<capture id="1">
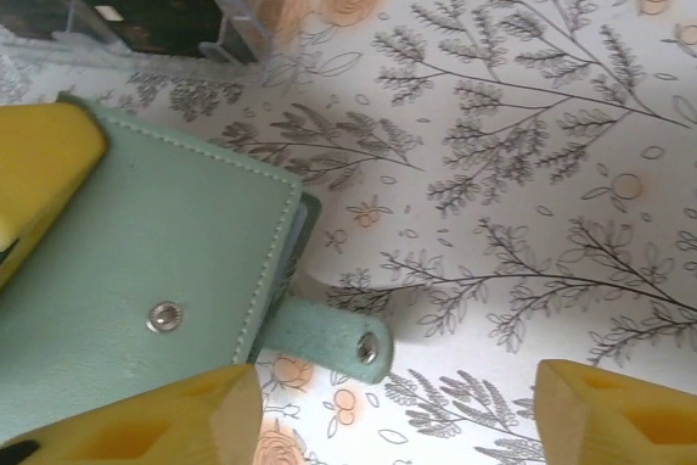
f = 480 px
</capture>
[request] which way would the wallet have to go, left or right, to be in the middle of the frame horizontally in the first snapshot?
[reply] right
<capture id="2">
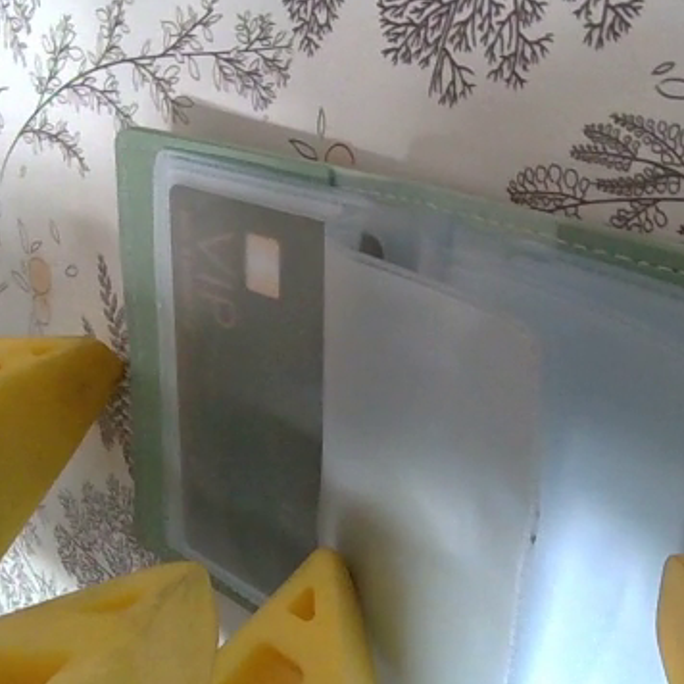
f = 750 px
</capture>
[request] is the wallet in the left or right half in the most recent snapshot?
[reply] right
